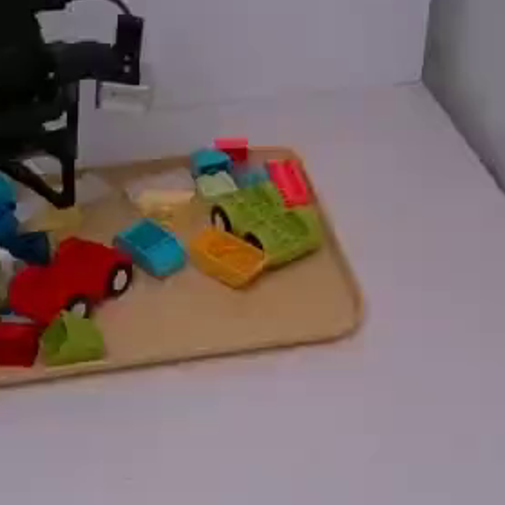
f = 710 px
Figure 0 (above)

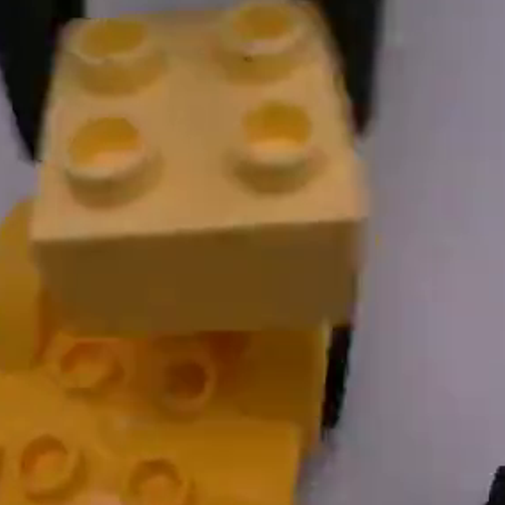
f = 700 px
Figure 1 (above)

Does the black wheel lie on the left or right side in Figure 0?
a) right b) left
b
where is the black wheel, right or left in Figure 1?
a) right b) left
a
